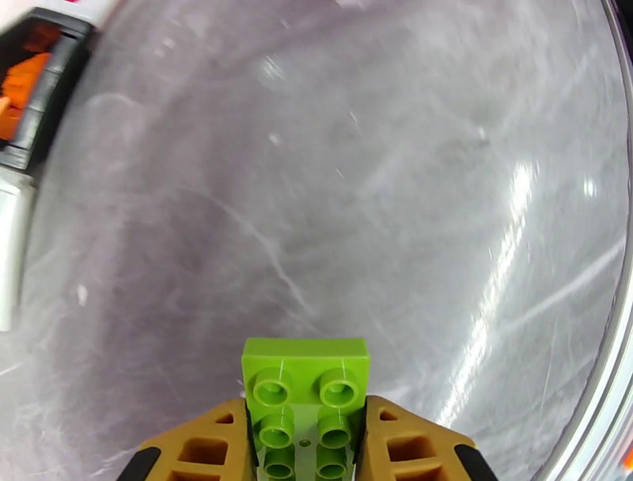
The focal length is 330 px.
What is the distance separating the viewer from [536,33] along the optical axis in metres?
0.134

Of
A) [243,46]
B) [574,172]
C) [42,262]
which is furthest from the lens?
[42,262]

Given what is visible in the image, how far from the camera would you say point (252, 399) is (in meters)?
0.077

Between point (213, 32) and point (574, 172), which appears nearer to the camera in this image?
point (574, 172)

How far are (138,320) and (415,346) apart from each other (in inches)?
5.90

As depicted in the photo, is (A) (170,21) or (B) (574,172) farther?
(A) (170,21)

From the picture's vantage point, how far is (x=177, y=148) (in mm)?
168

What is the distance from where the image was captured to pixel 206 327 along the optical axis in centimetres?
16.2

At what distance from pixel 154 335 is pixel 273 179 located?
0.108 meters

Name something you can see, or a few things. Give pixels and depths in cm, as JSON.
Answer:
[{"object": "bright green lego", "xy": [305, 388], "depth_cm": 7.5}]

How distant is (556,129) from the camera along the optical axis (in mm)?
134

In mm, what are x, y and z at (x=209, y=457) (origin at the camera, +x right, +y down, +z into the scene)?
(-25, 53, 70)

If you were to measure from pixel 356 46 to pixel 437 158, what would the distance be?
0.077m

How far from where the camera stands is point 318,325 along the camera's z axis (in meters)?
0.153

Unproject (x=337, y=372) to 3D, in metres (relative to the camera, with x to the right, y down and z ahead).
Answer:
(0.007, 0.028, 0.073)

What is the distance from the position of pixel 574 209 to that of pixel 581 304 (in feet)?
0.170

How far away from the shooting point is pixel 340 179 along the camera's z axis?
0.153m

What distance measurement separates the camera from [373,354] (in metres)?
0.148
